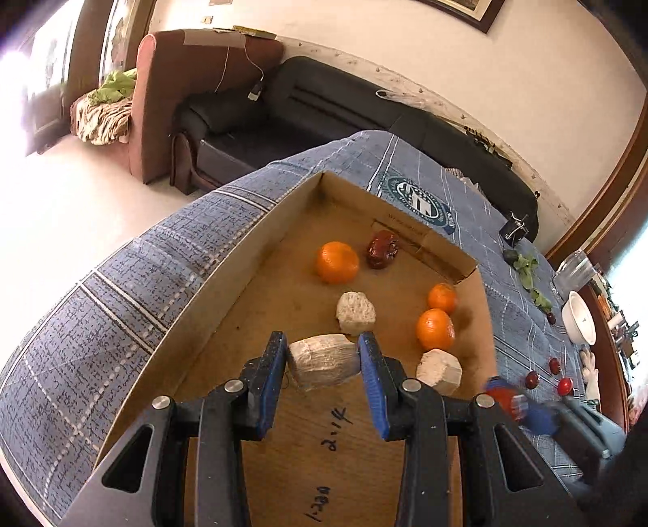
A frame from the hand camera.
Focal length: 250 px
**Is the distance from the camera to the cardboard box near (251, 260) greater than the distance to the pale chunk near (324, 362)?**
yes

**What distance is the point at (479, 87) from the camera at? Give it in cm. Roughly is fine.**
93 cm

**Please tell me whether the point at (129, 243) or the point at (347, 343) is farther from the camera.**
the point at (129, 243)

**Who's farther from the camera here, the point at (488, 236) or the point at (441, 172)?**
the point at (441, 172)

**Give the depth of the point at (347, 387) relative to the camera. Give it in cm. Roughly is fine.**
14 cm

